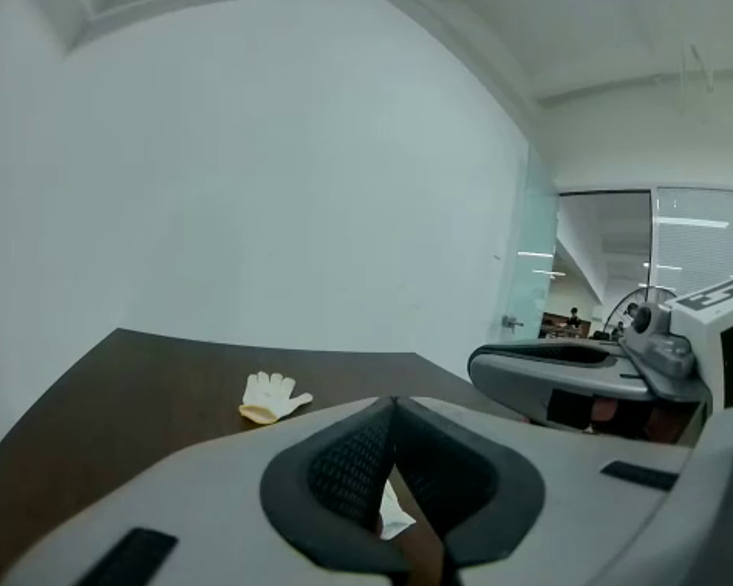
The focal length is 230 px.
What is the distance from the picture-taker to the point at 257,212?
754 mm

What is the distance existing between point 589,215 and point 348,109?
3.70 metres

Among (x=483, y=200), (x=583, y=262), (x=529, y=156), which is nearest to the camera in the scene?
(x=483, y=200)

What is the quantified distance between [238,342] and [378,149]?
0.96 metres

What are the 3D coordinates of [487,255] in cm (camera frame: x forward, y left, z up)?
(146.4, -83.2, 25.6)

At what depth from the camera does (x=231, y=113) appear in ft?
2.09

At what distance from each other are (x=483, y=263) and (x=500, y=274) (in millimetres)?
264

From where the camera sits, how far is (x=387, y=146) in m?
0.95

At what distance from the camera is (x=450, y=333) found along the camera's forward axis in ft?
4.46

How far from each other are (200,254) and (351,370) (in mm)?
639

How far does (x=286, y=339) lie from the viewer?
868mm

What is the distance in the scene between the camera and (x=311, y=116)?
2.532 feet

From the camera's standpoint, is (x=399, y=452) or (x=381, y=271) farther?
(x=381, y=271)

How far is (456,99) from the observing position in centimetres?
113.4

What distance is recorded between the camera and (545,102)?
1.91 metres

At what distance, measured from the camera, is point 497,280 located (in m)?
1.57

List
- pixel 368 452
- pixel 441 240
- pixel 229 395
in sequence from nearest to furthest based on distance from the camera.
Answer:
pixel 368 452 → pixel 229 395 → pixel 441 240

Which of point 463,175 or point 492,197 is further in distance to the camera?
point 492,197

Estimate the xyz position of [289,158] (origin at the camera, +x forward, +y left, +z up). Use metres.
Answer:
(0.771, 0.288, 0.486)

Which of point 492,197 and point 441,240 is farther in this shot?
point 492,197

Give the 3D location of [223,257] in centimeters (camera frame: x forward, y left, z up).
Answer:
(72.4, 47.8, 11.5)

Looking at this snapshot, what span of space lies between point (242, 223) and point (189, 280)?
10.02 inches

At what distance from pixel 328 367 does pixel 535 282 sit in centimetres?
211.1
